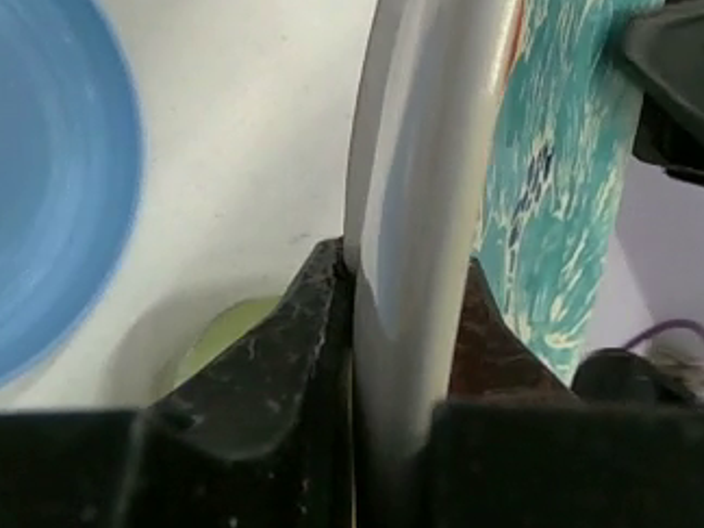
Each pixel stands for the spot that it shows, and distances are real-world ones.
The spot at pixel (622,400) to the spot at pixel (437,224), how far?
427 millimetres
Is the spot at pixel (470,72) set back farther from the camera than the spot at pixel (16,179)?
nope
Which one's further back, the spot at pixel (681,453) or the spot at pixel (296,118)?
the spot at pixel (296,118)
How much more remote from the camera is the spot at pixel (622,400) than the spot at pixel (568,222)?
239 millimetres
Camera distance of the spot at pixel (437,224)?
81 millimetres
